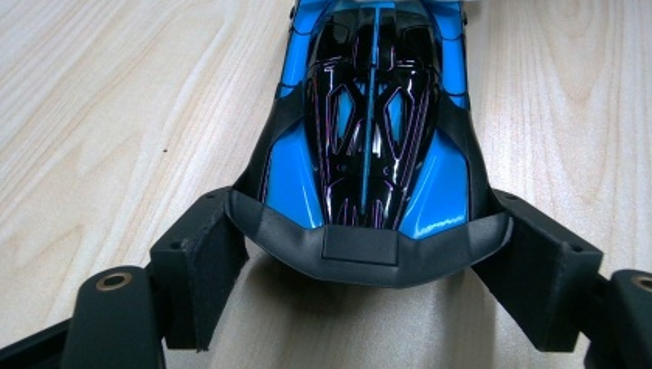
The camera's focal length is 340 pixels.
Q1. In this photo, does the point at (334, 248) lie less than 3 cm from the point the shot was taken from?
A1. nope

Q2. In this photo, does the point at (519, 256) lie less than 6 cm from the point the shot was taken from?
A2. nope

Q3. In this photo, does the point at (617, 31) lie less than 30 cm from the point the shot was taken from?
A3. yep

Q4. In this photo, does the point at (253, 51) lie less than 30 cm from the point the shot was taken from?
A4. yep

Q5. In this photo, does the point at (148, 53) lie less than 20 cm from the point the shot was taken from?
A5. yep

